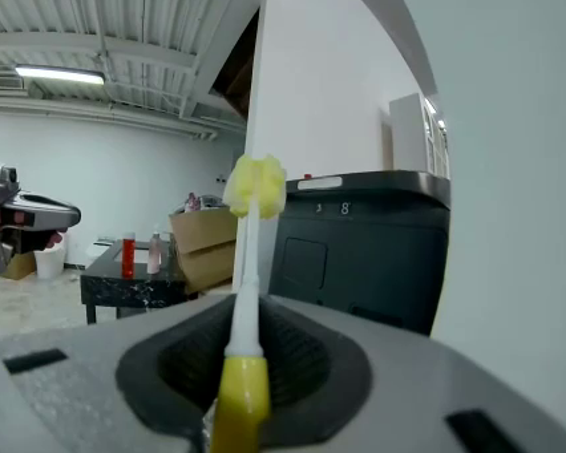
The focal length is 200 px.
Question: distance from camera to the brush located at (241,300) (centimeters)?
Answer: around 10.5 cm

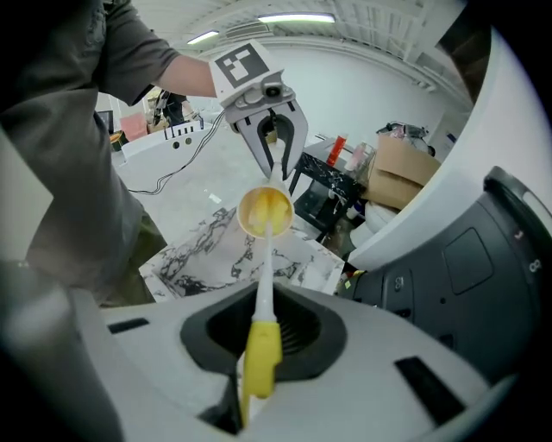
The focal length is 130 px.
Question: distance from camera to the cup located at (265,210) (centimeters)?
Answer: around 16.6 cm

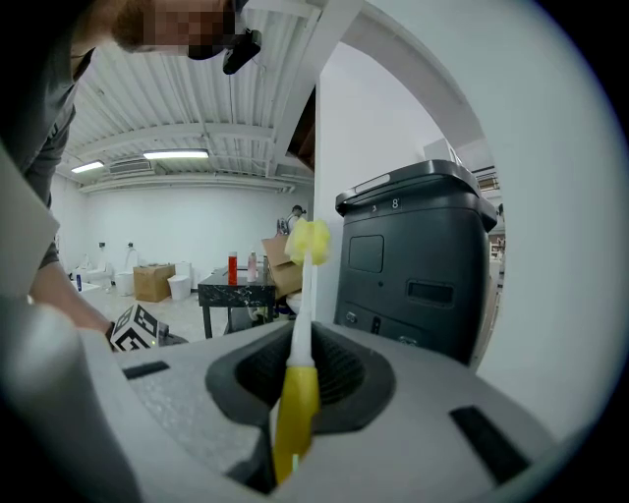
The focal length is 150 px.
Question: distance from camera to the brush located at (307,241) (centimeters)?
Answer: around 16.7 cm

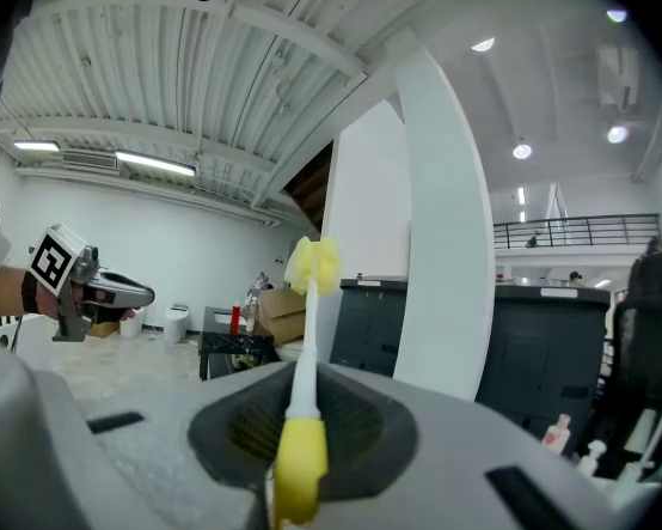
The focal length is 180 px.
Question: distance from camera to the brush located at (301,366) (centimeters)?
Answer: around 9.7 cm

